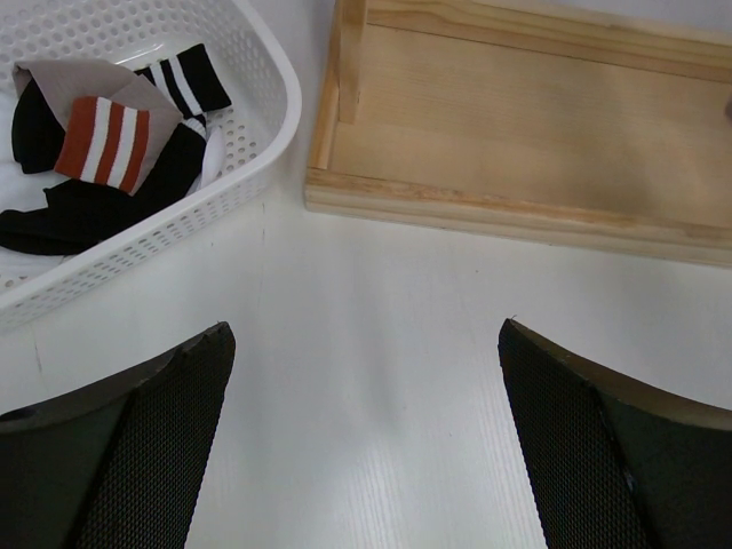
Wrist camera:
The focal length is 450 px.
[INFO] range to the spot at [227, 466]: 345 mm
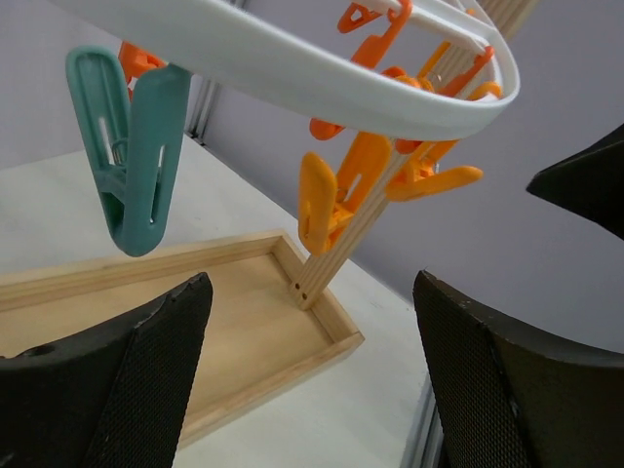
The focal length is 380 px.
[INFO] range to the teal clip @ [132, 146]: 98 mm
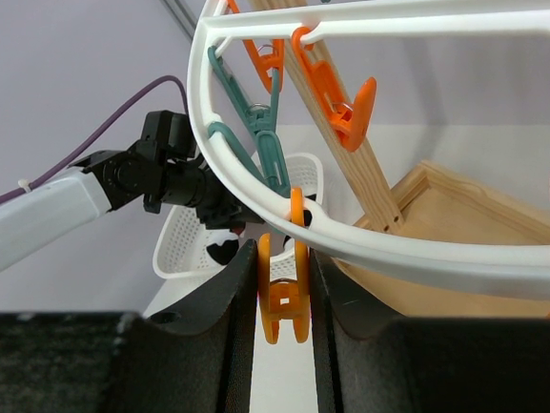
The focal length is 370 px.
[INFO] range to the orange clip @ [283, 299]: 150 mm
